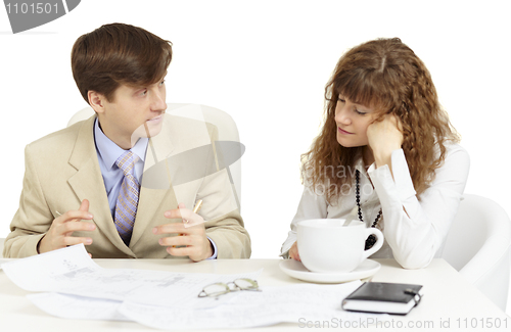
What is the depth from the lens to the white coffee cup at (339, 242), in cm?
98.8
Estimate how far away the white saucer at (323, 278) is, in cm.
99.2
